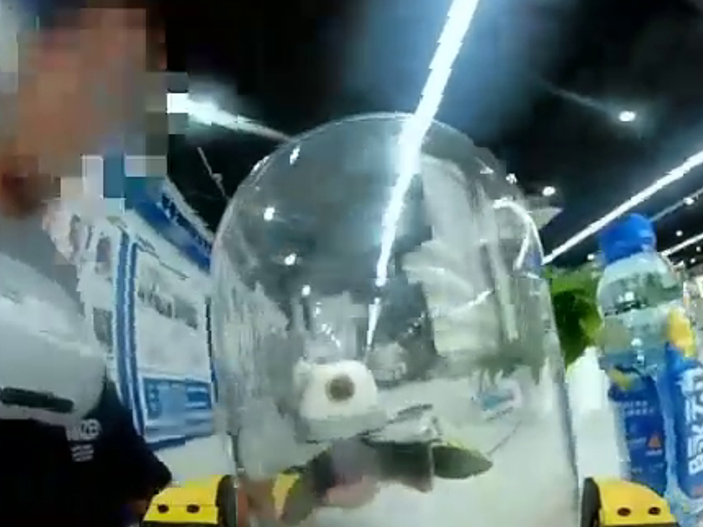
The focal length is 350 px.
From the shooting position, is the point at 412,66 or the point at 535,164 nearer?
the point at 412,66

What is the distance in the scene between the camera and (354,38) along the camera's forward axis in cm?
198.2

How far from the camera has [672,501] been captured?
0.306 feet

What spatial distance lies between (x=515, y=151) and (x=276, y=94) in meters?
2.245

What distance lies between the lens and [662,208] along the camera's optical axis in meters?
3.270

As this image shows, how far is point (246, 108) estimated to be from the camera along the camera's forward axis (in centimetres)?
251.0

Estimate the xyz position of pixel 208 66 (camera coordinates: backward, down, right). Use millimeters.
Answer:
(-2061, -1437, -1069)

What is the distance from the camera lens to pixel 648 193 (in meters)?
3.103

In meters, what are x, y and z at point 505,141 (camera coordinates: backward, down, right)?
(-2.912, -1.203, 1.392)

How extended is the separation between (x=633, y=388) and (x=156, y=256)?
2.611m

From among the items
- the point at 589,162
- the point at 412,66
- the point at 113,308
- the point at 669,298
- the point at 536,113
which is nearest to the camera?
the point at 669,298

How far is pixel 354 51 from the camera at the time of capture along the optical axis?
2.081 metres

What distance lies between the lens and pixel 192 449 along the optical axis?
6.643 ft

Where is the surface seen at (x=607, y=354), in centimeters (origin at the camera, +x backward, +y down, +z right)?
(-15.7, 5.0, 14.8)

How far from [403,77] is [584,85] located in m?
1.492

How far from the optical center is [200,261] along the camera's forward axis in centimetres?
306.8

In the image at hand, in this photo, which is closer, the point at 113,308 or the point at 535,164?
the point at 113,308

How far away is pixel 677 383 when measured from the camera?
4.40 inches

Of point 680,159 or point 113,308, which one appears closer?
point 113,308

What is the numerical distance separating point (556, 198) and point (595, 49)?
2.146m

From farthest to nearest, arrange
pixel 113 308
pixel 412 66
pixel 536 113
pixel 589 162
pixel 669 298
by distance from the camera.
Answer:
pixel 589 162 > pixel 536 113 > pixel 412 66 > pixel 113 308 > pixel 669 298

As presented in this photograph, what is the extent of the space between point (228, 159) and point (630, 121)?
3752 mm

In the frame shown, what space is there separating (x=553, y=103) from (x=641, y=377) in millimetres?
3090
